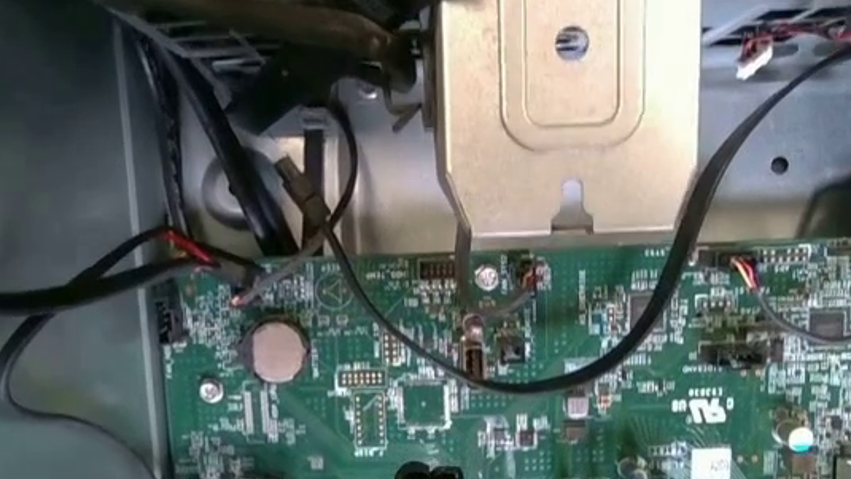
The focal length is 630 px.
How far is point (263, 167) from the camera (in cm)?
22.1
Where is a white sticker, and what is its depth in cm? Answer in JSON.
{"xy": [708, 463], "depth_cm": 21.0}
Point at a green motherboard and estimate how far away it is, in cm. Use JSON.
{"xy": [694, 420], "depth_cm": 20.9}
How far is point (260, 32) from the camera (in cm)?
11.3
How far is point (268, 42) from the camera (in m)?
0.175
